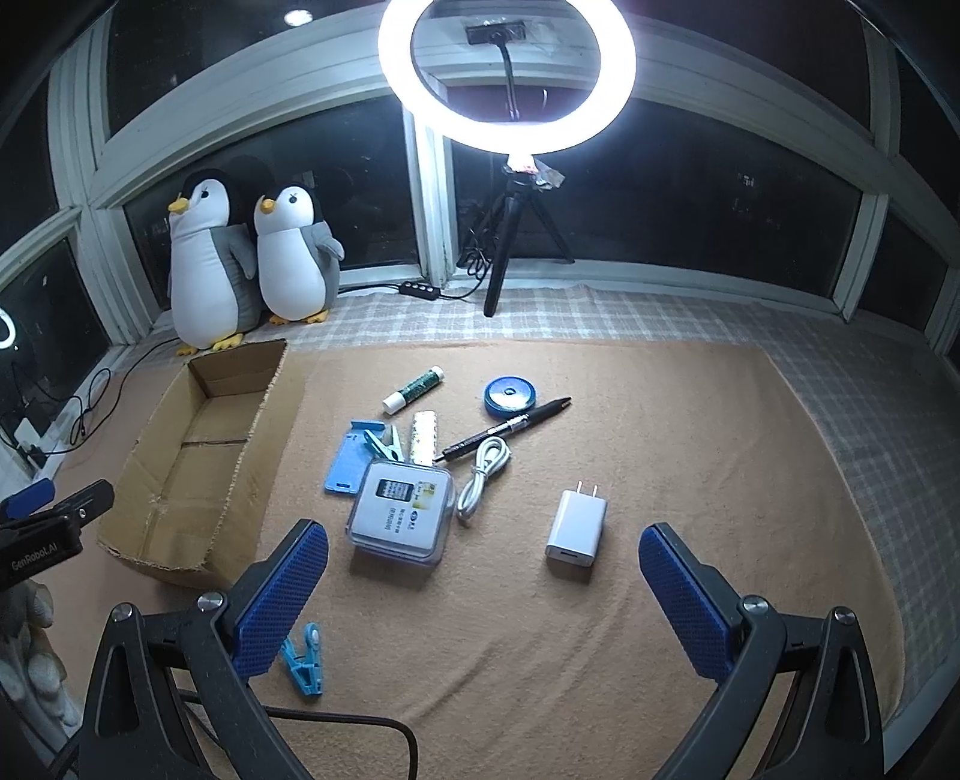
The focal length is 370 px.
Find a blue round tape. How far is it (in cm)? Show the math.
Position in the image: (508, 396)
Opposite edges: (484, 399), (535, 395)
Apparent size = √((535 - 484)² + (399 - 395)²) = 51 px
Real size ≈ 4.9 cm
Depth = focal length · real size / apparent size = 370 · 4.9 / 51 = 35.5 cm
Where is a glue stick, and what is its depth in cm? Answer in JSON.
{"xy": [395, 402], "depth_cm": 35.3}
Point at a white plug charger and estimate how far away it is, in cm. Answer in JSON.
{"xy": [578, 524], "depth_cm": 24.6}
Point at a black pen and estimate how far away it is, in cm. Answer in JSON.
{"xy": [555, 407], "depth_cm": 34.7}
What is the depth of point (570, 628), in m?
0.214
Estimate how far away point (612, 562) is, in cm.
24.5
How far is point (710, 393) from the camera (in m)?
0.362
